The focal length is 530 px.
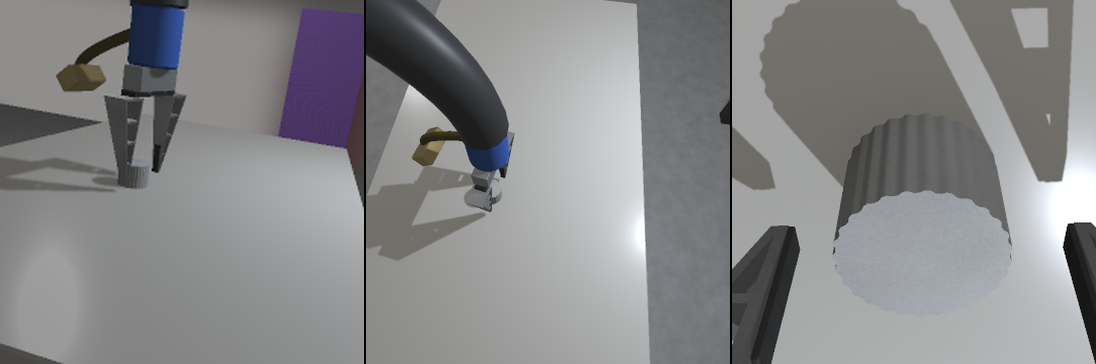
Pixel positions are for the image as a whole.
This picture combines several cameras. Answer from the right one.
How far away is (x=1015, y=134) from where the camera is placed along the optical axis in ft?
0.411

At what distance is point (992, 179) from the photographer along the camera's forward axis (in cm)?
11.5

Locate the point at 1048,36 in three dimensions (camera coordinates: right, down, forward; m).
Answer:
(0.028, -0.030, 0.110)

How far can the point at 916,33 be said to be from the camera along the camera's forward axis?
0.110m

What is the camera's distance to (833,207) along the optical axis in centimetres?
14.0

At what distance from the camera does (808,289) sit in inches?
6.29

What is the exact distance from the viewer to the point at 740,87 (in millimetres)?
118

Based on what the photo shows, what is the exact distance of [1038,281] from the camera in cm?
15.7

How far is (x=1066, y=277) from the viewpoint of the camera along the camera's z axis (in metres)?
0.156

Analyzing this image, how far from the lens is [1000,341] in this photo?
0.176 metres
